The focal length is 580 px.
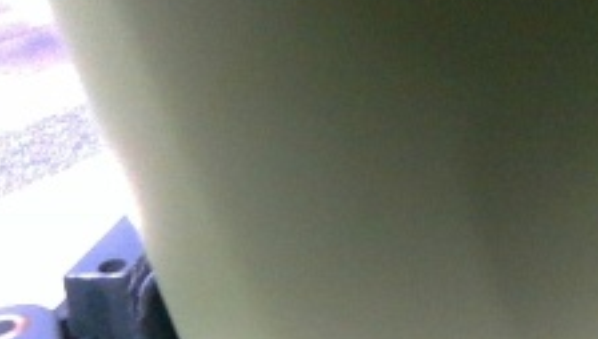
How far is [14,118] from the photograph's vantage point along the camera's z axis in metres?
1.54

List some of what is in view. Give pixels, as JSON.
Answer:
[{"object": "green bottle", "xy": [521, 124]}]

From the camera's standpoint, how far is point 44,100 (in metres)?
1.60

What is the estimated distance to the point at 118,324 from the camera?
0.236 ft

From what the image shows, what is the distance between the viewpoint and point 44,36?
6.095 feet

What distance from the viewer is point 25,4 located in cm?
202.4

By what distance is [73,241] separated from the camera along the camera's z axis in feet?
1.02

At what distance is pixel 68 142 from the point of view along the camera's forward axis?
145.8cm
